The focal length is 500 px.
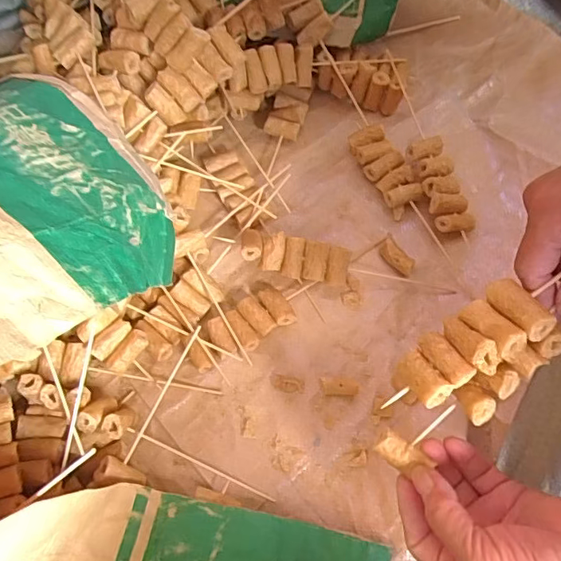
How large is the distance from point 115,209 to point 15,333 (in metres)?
0.10

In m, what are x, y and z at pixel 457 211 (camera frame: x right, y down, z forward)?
(0.173, -0.068, 0.495)

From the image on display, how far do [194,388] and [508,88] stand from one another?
18.59 inches

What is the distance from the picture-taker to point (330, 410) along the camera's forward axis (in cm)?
44.2

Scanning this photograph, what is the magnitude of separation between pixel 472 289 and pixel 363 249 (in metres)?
0.11

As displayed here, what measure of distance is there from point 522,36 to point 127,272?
558mm

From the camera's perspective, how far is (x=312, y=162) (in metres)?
0.55

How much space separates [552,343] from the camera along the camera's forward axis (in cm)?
29.6

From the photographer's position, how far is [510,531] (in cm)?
27.1

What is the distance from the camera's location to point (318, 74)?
1.856 feet

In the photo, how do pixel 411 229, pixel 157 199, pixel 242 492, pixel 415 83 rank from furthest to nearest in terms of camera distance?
1. pixel 415 83
2. pixel 411 229
3. pixel 242 492
4. pixel 157 199

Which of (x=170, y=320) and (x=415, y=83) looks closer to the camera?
(x=170, y=320)

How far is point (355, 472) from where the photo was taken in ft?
1.37

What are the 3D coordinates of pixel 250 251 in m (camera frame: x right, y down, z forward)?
(-0.027, -0.026, 0.459)

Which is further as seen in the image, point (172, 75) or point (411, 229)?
point (411, 229)

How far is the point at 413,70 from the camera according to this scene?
59.3cm

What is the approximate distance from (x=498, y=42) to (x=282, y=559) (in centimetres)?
59.3

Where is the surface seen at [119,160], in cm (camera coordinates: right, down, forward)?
(-10.9, -8.1, 34.2)

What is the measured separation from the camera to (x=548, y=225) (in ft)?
0.93

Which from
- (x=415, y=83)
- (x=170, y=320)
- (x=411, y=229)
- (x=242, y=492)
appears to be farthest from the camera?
(x=415, y=83)

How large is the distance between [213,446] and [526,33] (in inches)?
22.69

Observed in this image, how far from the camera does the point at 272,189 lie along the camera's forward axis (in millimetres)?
512

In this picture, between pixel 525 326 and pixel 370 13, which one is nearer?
pixel 525 326
